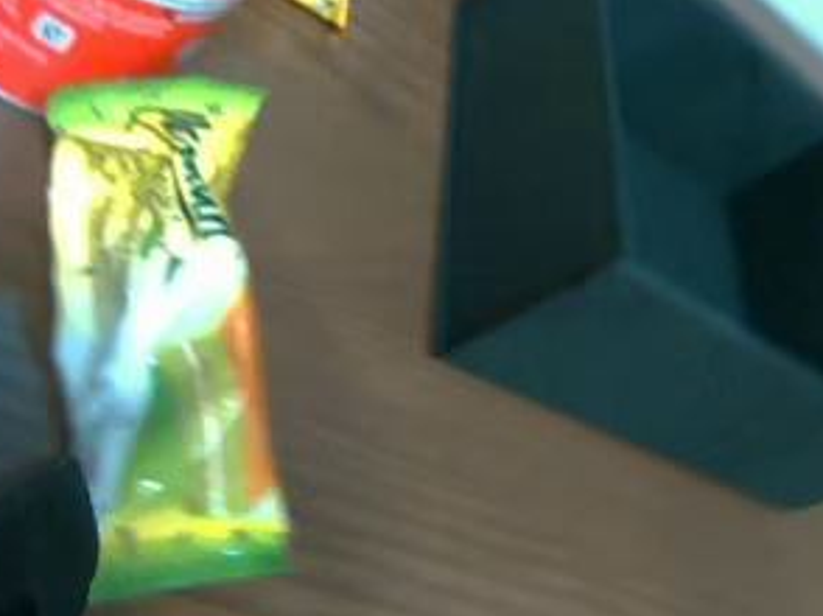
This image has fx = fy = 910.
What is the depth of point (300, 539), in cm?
23.5
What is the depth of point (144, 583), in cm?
18.2
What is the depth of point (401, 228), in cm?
31.8
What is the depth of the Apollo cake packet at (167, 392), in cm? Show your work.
Real size ≈ 11.3 cm
Edges: (149, 83), (179, 586)
Apparent size = √((179 − 149)² + (586 − 83)²) = 504 px
Distance from the camera = focal length × real size / apparent size = 910 × 11.3 / 504 = 20.4 cm
